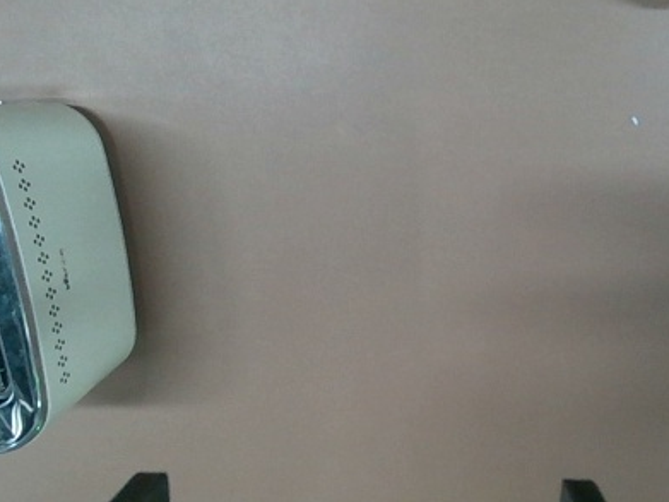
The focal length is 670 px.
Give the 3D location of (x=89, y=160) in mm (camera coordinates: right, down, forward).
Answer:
(-205, -76, 585)

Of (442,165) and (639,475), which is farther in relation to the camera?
(639,475)

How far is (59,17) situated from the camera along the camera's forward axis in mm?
607

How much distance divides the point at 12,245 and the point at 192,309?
205 millimetres

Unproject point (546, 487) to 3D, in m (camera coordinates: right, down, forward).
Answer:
(0.214, 0.239, 0.645)

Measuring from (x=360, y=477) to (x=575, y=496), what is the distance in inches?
22.26

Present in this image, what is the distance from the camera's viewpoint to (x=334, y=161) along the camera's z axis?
1.976 ft

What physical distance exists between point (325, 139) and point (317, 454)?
1.026 feet

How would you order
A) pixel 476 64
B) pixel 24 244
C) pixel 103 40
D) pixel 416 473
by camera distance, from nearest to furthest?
pixel 24 244, pixel 476 64, pixel 103 40, pixel 416 473

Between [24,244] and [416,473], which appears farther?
[416,473]

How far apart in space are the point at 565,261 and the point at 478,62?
19.5 cm

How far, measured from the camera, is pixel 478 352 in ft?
2.04

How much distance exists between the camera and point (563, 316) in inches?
23.77

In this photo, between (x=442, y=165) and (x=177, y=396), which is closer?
(x=442, y=165)

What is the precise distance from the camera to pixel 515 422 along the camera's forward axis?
0.63 meters

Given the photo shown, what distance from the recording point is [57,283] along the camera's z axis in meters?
0.52

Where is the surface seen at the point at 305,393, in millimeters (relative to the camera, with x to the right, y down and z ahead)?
(-27, 140, 656)

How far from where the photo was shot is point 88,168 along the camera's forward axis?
579 millimetres

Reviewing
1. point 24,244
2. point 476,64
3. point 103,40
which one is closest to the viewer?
point 24,244

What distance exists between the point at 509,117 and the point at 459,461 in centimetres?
33.9

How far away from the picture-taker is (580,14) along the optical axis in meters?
0.55

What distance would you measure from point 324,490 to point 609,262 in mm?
364

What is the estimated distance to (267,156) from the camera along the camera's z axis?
1.999 ft
